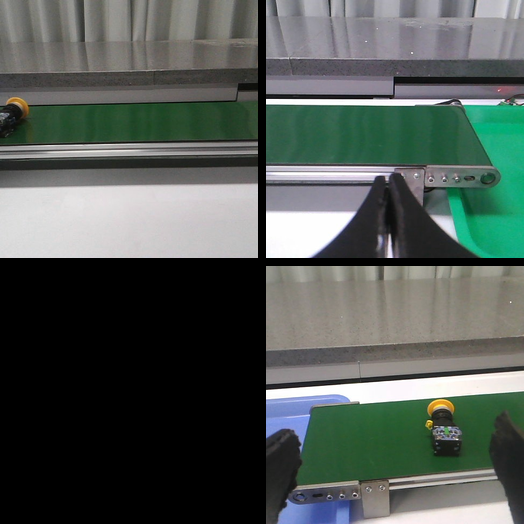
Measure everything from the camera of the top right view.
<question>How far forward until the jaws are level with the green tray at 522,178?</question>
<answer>I'd say 21.8 centimeters.</answer>
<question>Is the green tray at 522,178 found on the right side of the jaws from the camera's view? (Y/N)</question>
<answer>Y</answer>
